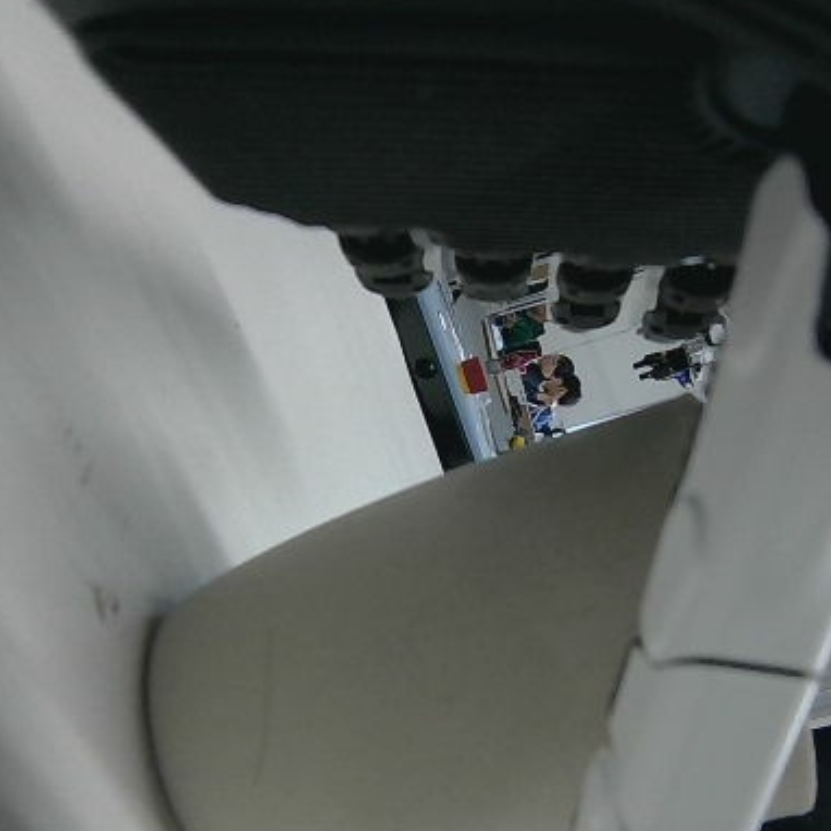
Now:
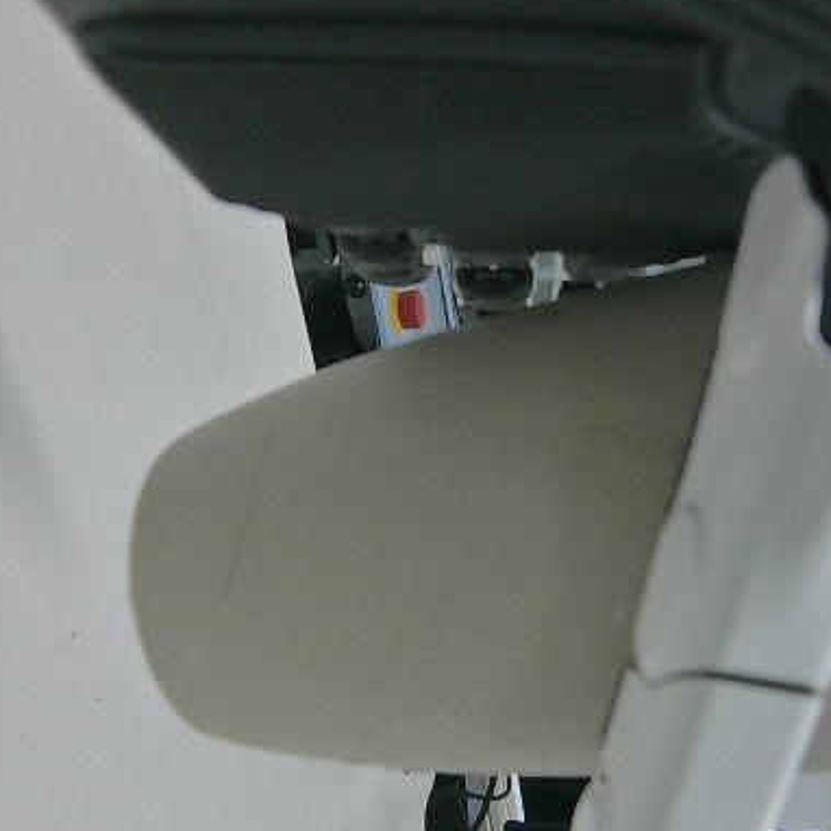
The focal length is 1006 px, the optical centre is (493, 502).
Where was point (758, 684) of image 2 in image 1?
moved
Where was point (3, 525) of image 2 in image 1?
hidden
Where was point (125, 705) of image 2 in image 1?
out of view
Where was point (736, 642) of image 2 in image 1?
moved
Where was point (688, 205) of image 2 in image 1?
on the gripper
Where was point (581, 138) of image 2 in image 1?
on the gripper
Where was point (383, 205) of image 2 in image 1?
on the gripper
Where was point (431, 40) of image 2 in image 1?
on the gripper
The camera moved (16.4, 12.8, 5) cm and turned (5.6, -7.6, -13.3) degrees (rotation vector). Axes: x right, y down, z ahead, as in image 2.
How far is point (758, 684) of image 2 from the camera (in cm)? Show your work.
Same point in image 1: it moved, so can't triangulate
Estimated depth ≈ 8.7 cm
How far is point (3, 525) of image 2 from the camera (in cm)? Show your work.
Same point in image 1: hidden, so can't triangulate
Estimated depth ≈ 33.5 cm
